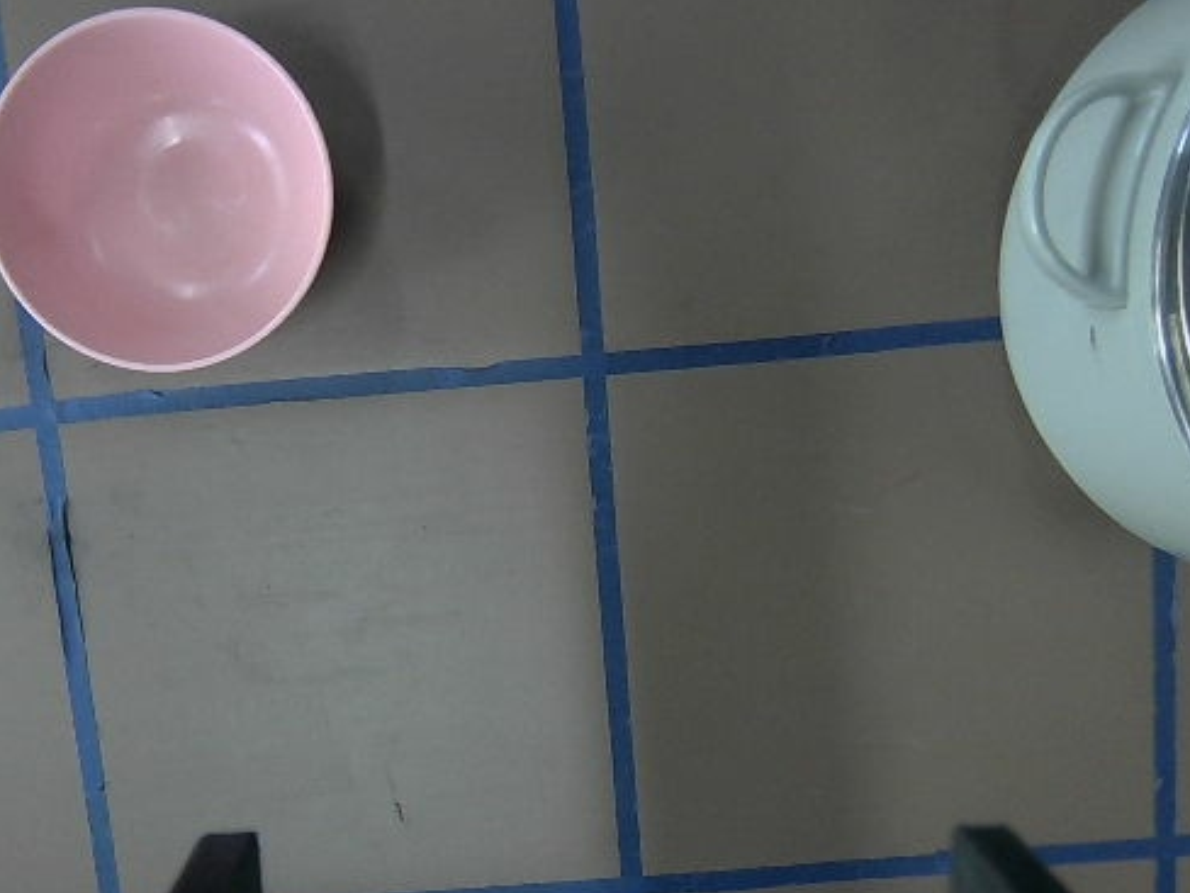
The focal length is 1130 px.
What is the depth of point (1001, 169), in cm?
46.9
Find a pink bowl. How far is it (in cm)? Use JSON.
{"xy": [154, 166], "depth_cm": 47.1}
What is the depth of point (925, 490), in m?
0.486
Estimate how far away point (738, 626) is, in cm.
49.6
